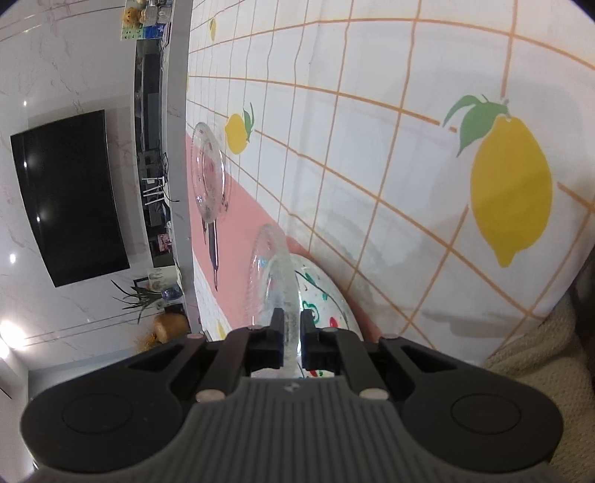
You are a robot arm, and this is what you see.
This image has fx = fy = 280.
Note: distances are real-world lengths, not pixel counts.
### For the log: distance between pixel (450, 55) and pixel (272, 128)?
164 mm

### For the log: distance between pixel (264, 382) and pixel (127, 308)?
2468 mm

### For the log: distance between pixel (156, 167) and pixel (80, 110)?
677 mm

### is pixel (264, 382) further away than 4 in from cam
no

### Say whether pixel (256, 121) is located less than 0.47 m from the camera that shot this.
yes

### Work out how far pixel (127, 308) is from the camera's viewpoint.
2039 mm

